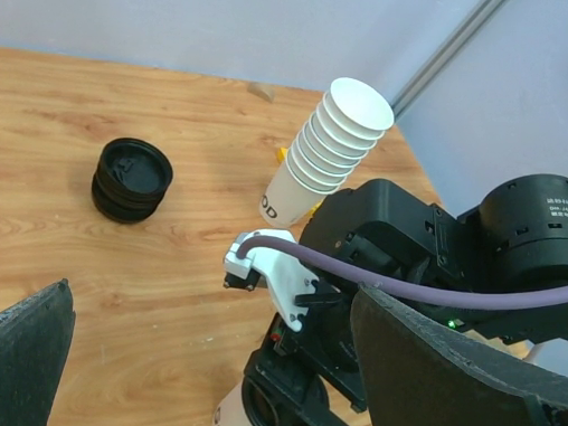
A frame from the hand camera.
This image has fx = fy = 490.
1. Would a person carrying the white cup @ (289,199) over to the black lid have to move it toward the right or the left side of the photo?
Left
2. Compared with 0.1 m, is the black lid narrower?
Yes
